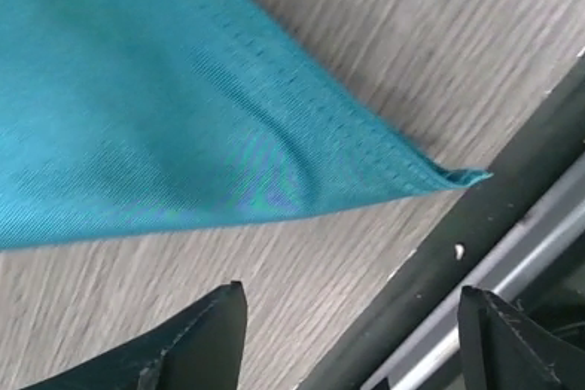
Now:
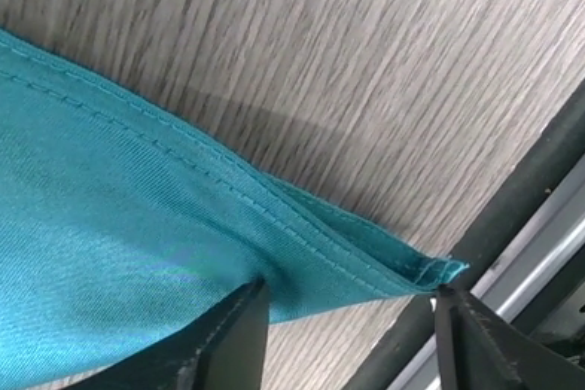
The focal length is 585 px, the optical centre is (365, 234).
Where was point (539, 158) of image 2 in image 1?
[580, 103]
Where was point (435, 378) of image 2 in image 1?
[453, 331]
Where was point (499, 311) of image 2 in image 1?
[524, 264]
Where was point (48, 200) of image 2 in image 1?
[89, 45]
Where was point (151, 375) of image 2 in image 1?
on the gripper
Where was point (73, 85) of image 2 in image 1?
out of view
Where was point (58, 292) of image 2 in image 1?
[90, 148]
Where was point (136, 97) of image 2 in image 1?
out of view
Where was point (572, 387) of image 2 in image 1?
on the gripper
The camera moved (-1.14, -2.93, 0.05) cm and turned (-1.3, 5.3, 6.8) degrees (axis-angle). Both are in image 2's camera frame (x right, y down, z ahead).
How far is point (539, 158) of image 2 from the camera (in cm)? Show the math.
Same point in image 1: (580, 103)
Lens distortion: small
With the camera's turn undone = (580, 103) rotated by (1.3, -5.3, -6.8) degrees = (504, 72)
Parallax in y = 72 - 158 = -86 px
Pixels from centre = 72 - 234 = -162 px
Depth = (focal length * move down - pixels from centre * move ahead) / parallax = (585 * (-2.93) - (-162) * 0.05) / (-86) = (-1714.05 - (-8.1)) / (-86) = -1705.95 / (-86) = 19.8 cm
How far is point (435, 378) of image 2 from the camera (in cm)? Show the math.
Same point in image 1: (453, 331)
Lens distortion: small
With the camera's turn undone = (453, 331) rotated by (1.3, -5.3, -6.8) degrees = (408, 309)
Parallax in y = 309 - 378 = -69 px
Pixels from centre = 309 - 234 = 75 px
Depth = (focal length * move down - pixels from centre * move ahead) / parallax = (585 * (-2.93) - 75 * 0.05) / (-69) = (-1714.05 - 3.75) / (-69) = -1717.8 / (-69) = 24.9 cm
